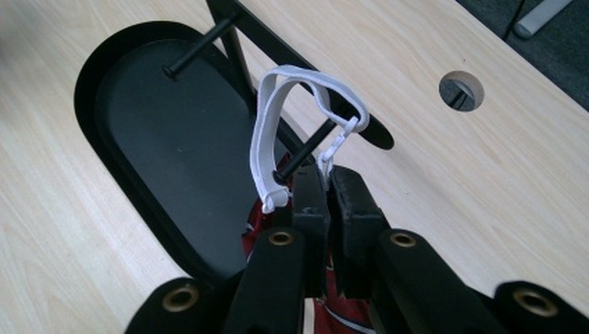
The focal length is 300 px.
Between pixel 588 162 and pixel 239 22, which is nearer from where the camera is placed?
pixel 239 22

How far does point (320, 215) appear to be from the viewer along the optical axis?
0.08 metres

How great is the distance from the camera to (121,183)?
0.941 ft

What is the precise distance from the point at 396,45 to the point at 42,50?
404 millimetres

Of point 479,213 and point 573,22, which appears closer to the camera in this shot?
point 479,213

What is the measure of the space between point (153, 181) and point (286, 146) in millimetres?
139

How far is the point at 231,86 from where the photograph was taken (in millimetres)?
326

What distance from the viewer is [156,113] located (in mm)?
320

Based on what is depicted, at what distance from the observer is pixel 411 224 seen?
29.5cm

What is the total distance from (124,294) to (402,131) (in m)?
0.32

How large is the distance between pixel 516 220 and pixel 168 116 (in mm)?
368

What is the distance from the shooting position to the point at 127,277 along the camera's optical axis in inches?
11.13

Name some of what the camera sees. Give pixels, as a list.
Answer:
- white elastic strap (275, 114)
- end peg (306, 148)

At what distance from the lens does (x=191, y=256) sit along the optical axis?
28.6 cm

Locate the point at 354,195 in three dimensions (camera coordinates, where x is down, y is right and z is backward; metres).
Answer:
(0.008, 0.017, -0.085)

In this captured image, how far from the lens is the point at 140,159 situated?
12.17 inches

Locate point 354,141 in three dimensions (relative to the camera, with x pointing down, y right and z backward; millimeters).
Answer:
(-27, 64, -316)
